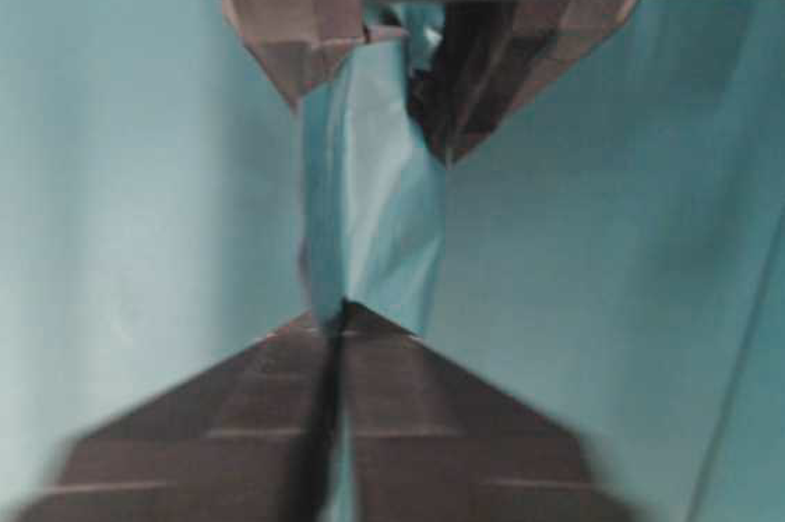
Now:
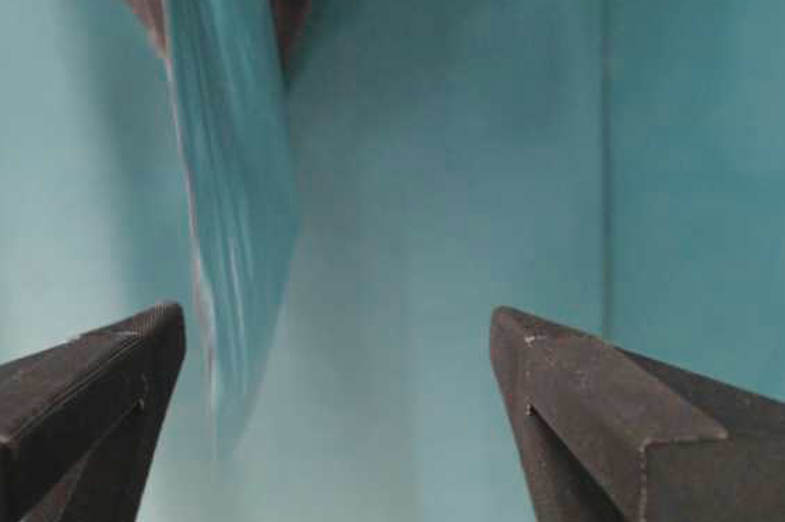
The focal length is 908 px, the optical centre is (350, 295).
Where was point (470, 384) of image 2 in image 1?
hidden
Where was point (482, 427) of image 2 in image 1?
out of view
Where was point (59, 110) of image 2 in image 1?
[177, 163]
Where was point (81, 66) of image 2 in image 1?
[210, 123]
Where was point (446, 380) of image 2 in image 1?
hidden
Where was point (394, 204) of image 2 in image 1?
[507, 321]
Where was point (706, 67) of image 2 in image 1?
out of view
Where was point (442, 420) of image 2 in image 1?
out of view
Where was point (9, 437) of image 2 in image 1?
on the gripper
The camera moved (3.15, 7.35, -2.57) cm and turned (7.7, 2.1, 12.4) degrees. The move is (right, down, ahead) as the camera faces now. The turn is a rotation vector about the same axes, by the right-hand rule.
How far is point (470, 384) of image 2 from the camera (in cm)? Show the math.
Same point in image 1: hidden, so can't triangulate
Depth by eye ≈ 36.1 cm
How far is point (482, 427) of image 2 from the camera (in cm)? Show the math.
Same point in image 1: out of view, so can't triangulate
Depth by eye ≈ 36.8 cm
